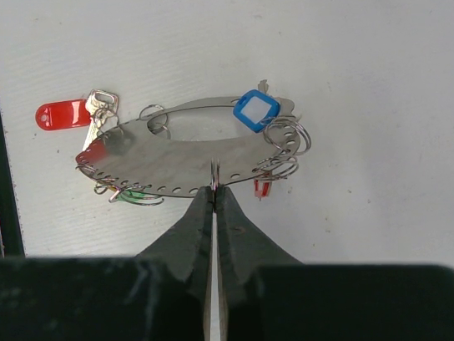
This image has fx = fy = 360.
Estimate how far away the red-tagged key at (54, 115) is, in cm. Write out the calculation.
True size ≈ 4.3 cm
Edges: (36, 118), (87, 111)
Size in the image = √((87 − 36)² + (118 − 111)²) = 51 px
Distance = focal length × true size ÷ size in the image = 360 × 4.3 ÷ 51 = 30.4 cm
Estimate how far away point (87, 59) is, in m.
0.301
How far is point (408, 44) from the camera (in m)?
0.298
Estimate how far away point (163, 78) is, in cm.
29.7
